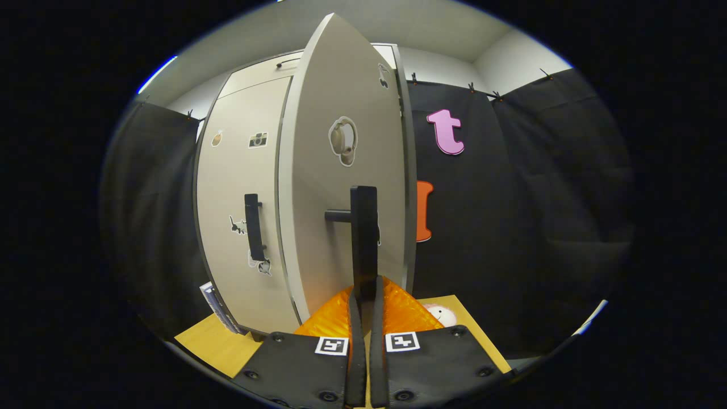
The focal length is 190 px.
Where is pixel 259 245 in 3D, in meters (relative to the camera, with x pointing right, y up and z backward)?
(-0.111, -0.043, -0.165)

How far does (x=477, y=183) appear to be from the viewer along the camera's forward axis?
0.428 metres

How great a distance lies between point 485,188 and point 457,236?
17.5cm

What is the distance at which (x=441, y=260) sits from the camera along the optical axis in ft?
1.493

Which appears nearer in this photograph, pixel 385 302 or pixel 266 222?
pixel 385 302

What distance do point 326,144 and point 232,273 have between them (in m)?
0.194

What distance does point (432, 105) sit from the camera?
425mm

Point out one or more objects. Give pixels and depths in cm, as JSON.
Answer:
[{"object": "small white round toy", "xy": [439, 313], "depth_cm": 27.2}]

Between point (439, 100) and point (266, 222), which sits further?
point (439, 100)

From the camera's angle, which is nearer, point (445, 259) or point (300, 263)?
point (300, 263)

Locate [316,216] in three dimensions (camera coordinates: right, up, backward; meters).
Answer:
(-0.028, -0.005, -0.101)

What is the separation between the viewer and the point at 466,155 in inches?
16.79

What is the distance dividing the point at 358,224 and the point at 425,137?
0.441m

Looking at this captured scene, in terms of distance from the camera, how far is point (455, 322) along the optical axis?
25.6 centimetres

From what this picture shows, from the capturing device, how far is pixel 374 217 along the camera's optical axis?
0.333 feet

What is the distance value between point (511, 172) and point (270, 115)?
0.599 m

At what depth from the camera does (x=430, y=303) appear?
1.441 feet

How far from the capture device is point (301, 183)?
0.302 feet
